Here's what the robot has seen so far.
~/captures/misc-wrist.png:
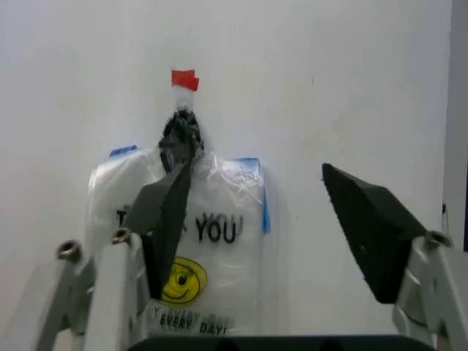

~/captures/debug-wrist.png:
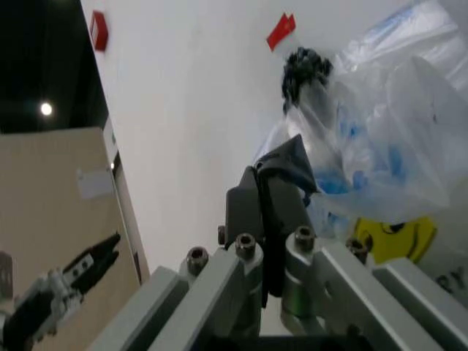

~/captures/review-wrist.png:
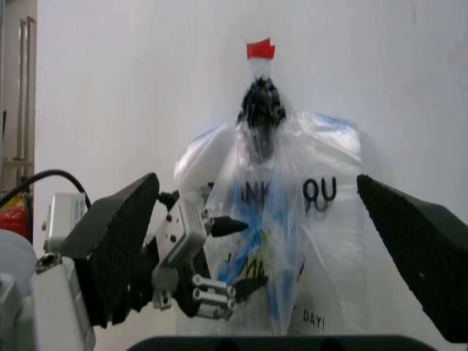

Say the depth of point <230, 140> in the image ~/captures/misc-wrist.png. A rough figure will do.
The estimated depth of point <230, 140> in the image ~/captures/misc-wrist.png from the camera is 48 cm.
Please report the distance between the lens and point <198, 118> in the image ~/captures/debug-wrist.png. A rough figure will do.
Measured from the camera, point <198, 118> in the image ~/captures/debug-wrist.png is 62 cm away.
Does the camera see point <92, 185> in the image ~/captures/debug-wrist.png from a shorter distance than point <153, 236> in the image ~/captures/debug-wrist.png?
No.
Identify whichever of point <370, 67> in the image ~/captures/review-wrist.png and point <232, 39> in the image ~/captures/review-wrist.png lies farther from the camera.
Ranking point <370, 67> in the image ~/captures/review-wrist.png and point <232, 39> in the image ~/captures/review-wrist.png by depth, the farther comes out as point <232, 39> in the image ~/captures/review-wrist.png.
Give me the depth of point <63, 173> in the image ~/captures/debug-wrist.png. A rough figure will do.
Measured from the camera, point <63, 173> in the image ~/captures/debug-wrist.png is 217 cm away.
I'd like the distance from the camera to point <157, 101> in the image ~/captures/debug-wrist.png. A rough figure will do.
Point <157, 101> in the image ~/captures/debug-wrist.png has a depth from the camera of 76 cm.
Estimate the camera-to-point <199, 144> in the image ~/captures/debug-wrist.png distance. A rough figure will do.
Along the camera's viewing axis, point <199, 144> in the image ~/captures/debug-wrist.png is 63 cm out.
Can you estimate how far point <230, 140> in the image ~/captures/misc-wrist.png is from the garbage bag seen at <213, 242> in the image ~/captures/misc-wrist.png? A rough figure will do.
The straight-line distance between the garbage bag seen at <213, 242> in the image ~/captures/misc-wrist.png and point <230, 140> in the image ~/captures/misc-wrist.png is 15 cm.
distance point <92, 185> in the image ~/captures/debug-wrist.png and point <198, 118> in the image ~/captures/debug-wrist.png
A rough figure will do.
From point <92, 185> in the image ~/captures/debug-wrist.png to point <198, 118> in the image ~/captures/debug-wrist.png it is 208 cm.
